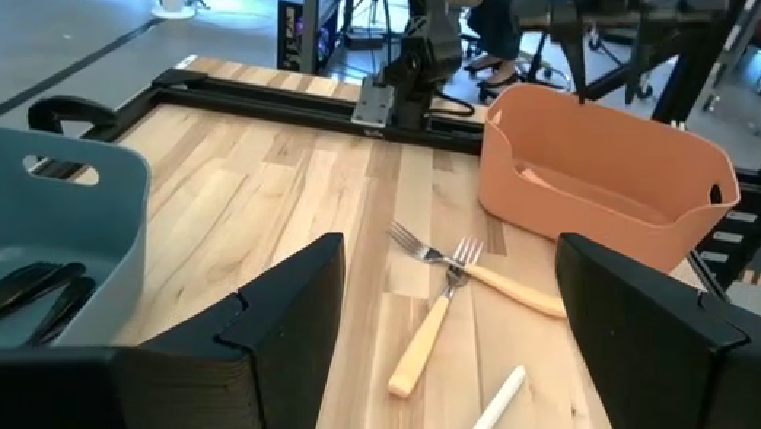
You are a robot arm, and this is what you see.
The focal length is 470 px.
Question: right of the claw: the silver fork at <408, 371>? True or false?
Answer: false

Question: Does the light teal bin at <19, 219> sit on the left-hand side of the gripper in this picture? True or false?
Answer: true

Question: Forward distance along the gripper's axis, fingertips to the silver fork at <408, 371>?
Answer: 200 mm

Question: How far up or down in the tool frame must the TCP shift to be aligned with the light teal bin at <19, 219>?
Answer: down by 116 mm

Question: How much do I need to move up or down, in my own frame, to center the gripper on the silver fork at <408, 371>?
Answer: down by 220 mm

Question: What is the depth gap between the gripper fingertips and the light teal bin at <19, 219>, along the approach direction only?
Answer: 258 mm

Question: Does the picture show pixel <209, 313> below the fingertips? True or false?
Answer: true

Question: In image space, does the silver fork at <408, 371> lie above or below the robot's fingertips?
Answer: below

